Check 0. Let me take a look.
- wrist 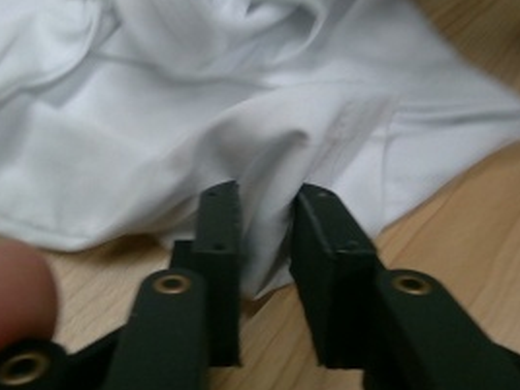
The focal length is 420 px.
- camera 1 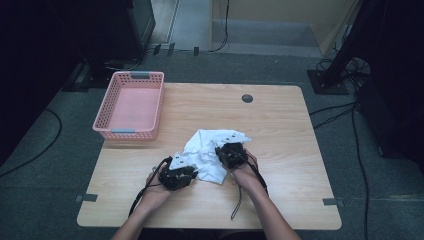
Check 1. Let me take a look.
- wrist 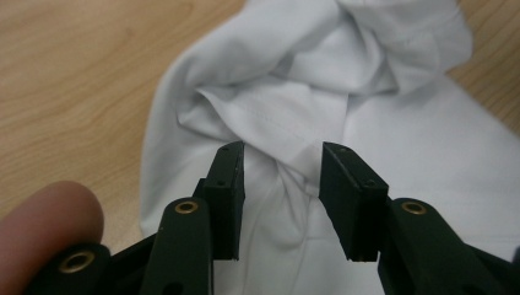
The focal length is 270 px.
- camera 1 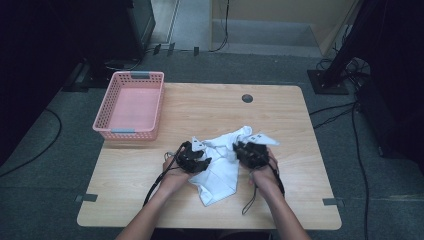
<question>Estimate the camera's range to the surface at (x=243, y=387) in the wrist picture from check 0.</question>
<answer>The surface at (x=243, y=387) in the wrist picture from check 0 sits about 99 mm away.</answer>
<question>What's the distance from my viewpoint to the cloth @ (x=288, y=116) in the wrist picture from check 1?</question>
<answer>It's roughly 112 mm from the lens.</answer>
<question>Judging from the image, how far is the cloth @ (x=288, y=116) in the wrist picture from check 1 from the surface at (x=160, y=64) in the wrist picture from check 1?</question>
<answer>Somewhere around 85 mm.</answer>
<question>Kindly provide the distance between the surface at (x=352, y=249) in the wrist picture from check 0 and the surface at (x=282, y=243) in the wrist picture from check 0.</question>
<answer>I get 26 mm.</answer>
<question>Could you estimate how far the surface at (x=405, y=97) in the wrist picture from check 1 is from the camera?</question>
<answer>About 138 mm from the camera.</answer>
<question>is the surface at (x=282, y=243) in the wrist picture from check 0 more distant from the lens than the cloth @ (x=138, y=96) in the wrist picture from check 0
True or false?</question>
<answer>False.</answer>
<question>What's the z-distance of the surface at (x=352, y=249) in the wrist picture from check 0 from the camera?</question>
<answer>Around 73 mm.</answer>
